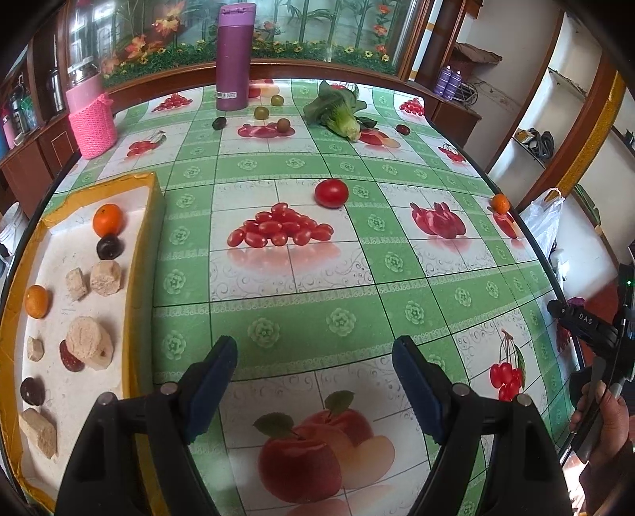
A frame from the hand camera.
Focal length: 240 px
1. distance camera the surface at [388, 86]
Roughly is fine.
99 centimeters
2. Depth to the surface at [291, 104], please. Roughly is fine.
40 centimeters
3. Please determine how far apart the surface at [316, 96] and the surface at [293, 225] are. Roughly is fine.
40 centimeters
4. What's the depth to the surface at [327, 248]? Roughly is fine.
21 centimeters
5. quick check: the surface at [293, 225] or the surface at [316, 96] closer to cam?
the surface at [293, 225]
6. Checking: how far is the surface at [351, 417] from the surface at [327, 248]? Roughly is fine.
14 centimeters
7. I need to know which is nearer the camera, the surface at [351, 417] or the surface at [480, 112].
the surface at [351, 417]
